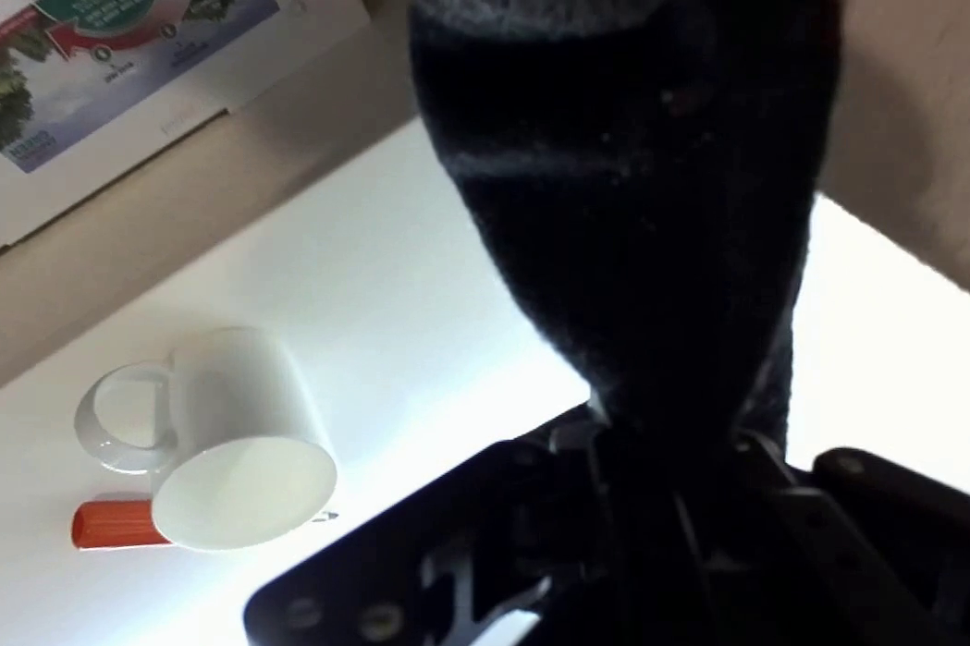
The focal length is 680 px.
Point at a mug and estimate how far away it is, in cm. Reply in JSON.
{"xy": [239, 463], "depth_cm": 33.8}
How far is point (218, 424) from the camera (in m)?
0.333
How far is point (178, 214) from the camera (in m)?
0.444
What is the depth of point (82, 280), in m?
0.449
